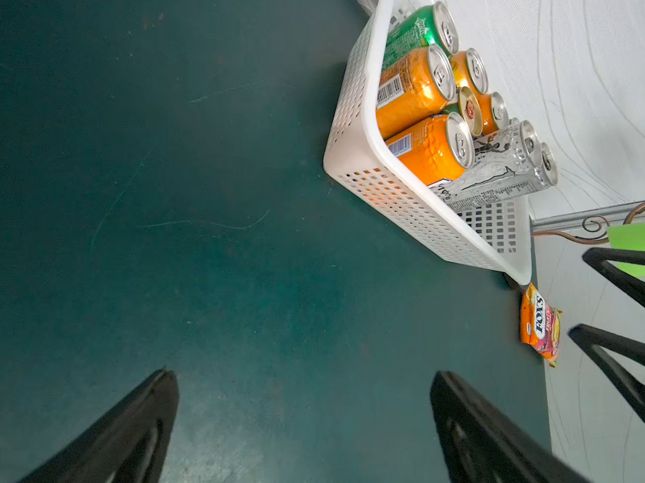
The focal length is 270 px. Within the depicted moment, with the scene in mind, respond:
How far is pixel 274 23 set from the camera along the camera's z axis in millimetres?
298

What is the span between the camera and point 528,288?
0.635 m

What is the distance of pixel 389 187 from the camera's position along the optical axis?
0.924ft

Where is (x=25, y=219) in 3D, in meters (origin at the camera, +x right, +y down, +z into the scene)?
(-0.178, -0.012, 0.150)

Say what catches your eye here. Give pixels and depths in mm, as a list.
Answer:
- scuffed dark-green mat [132,209]: 186 mm

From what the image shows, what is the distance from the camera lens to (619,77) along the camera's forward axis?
47.3 centimetres

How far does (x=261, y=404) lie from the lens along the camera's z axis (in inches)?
8.97

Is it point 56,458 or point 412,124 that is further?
point 412,124

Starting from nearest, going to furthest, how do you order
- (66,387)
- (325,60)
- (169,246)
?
(66,387) < (169,246) < (325,60)

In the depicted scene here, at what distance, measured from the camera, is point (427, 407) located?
372 mm

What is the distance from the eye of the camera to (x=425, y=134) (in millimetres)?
271

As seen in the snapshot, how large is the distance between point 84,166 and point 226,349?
0.160m

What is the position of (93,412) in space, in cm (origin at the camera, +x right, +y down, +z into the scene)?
(-14.1, 9.8, 15.9)

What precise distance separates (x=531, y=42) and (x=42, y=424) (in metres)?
0.693

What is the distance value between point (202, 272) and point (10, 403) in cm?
12.0

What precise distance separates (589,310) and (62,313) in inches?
38.52

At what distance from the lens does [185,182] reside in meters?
0.212

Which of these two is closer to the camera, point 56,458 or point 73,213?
point 56,458
